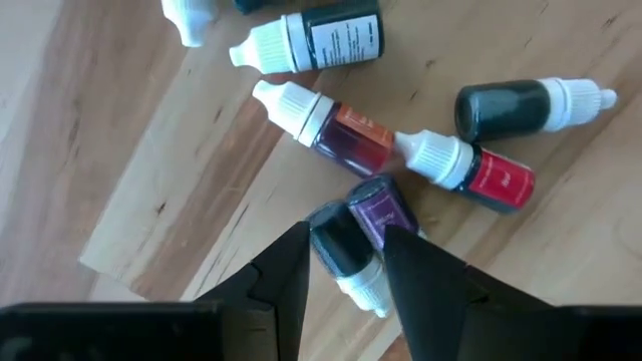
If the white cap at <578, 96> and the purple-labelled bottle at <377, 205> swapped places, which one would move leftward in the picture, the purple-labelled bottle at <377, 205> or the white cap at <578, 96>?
the white cap
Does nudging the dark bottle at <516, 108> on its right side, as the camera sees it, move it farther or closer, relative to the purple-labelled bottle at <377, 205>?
closer
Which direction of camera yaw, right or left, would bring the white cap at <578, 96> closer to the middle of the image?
right
